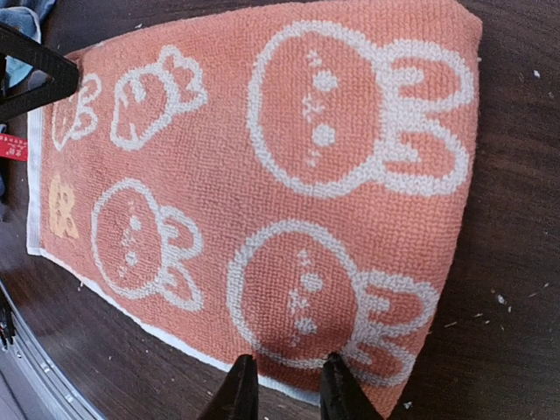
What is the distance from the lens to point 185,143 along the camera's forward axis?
0.322 feet

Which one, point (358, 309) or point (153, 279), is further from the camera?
point (153, 279)

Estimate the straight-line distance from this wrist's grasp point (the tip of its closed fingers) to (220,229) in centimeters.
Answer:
5.3

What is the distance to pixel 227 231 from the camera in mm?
93

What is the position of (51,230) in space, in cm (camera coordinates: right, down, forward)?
(-15.0, 1.4, 14.9)

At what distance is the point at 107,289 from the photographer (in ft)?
0.398

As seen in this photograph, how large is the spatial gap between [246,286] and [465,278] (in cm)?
6.9

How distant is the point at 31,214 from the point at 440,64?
0.244 meters

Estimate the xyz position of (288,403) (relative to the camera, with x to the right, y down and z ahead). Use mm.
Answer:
(2, 80, 103)

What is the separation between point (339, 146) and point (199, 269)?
6.2 cm

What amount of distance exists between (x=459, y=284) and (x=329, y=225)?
0.045 meters

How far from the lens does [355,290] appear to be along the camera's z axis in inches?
3.06

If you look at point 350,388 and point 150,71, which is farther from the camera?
point 150,71

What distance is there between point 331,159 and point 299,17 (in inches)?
1.73

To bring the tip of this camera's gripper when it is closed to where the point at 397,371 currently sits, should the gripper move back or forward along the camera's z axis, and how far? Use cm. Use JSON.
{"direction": "back", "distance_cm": 1.7}

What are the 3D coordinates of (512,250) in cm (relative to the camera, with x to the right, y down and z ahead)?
(6.8, 1.3, 7.0)

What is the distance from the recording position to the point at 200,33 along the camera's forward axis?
0.091 metres

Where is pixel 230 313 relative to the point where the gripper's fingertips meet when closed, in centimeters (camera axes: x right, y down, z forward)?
(-2.0, -1.9, 0.3)

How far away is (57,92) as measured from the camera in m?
0.118

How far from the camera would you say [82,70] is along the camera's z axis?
0.122 meters

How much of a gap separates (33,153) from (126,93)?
0.381 ft

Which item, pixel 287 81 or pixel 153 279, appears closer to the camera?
pixel 287 81

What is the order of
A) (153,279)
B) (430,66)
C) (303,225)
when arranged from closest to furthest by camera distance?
(430,66), (303,225), (153,279)

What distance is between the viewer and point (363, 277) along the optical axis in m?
0.076

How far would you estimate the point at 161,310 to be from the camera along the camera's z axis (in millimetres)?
107

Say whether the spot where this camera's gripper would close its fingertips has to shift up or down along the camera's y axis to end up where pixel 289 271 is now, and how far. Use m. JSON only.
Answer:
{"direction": "up", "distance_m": 0.036}

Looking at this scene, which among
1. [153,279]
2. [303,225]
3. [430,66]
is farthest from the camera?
[153,279]
